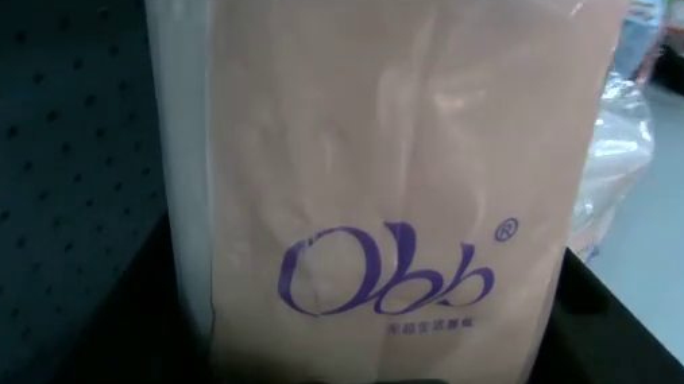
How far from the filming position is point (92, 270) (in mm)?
336

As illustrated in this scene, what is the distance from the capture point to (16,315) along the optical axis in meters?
0.302

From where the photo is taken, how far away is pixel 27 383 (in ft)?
1.067

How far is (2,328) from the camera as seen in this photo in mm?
296

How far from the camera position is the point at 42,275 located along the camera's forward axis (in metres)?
0.304

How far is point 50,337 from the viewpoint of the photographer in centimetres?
32.9
